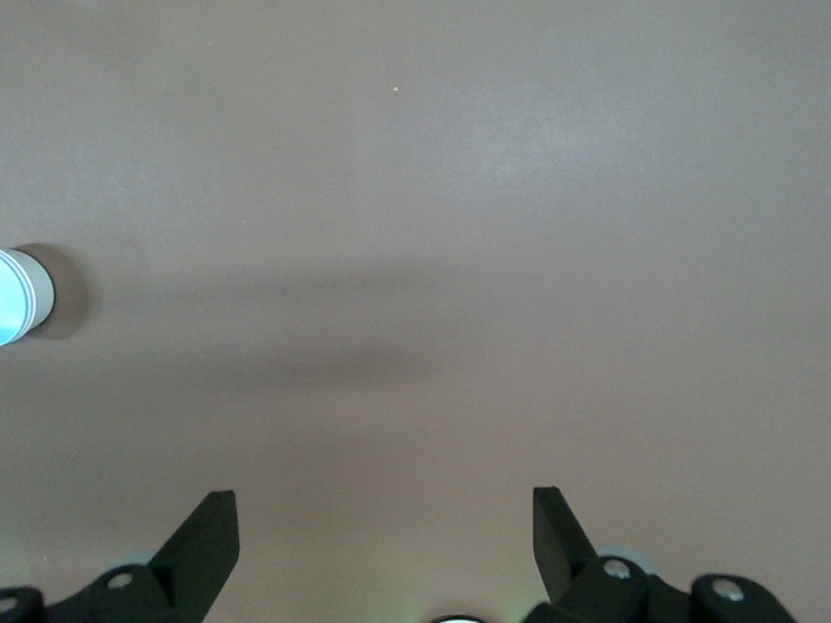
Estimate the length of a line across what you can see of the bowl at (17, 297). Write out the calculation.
True size ≈ 8.9 cm
Opposite edges: (27, 255), (27, 332)
Size in the image = 332 - 255 = 77 px
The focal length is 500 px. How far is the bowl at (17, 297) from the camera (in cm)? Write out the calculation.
Depth = focal length · true size / size in the image = 500 · 8.9 / 77 = 57.8 cm
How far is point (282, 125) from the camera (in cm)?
56.0
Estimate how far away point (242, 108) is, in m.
0.559
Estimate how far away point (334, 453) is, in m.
0.648
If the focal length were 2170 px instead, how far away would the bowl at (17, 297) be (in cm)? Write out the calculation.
Depth = focal length · true size / size in the image = 2170 · 8.9 / 77 = 250.8 cm
